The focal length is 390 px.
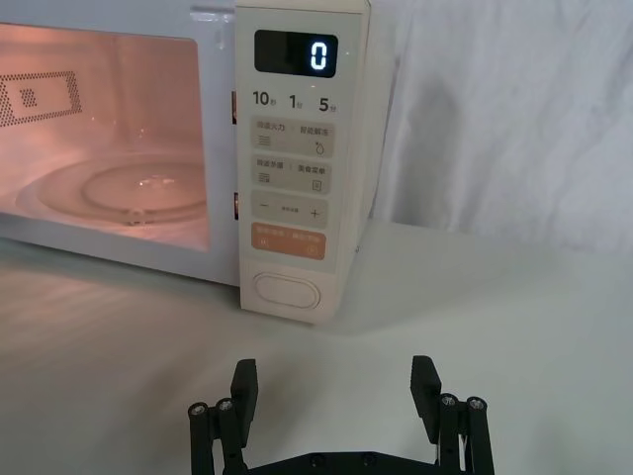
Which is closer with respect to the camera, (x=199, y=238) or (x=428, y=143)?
(x=199, y=238)

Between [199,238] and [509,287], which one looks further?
[509,287]

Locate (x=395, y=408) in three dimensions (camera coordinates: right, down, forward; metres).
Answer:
(0.057, 0.120, 0.277)

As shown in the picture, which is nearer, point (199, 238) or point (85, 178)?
point (199, 238)

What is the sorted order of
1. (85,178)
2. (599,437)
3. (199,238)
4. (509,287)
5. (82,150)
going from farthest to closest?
(82,150) → (85,178) → (509,287) → (199,238) → (599,437)

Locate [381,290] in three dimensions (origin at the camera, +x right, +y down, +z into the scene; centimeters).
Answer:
(6.8, 5.2, 40.3)

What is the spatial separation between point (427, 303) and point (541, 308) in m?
0.120

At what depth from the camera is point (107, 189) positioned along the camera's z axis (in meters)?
0.456

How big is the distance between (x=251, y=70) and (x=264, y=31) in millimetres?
25

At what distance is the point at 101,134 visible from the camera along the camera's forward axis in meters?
0.569

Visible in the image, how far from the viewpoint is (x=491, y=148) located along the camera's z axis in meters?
0.561

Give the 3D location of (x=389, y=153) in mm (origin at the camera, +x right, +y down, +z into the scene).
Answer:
(114, -133, 602)

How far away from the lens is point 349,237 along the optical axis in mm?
329

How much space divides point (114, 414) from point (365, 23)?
0.961 feet

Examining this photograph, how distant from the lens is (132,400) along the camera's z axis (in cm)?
26.5

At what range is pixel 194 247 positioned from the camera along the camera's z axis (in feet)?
1.167

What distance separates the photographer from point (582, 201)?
564mm

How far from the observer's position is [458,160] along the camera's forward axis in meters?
0.579

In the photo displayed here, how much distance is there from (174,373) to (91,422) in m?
0.059

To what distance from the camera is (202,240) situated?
36.5 cm

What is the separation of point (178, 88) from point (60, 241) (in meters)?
0.302

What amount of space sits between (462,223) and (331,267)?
0.387m

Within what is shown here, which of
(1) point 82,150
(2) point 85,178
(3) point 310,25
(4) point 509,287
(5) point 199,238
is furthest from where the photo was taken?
(1) point 82,150
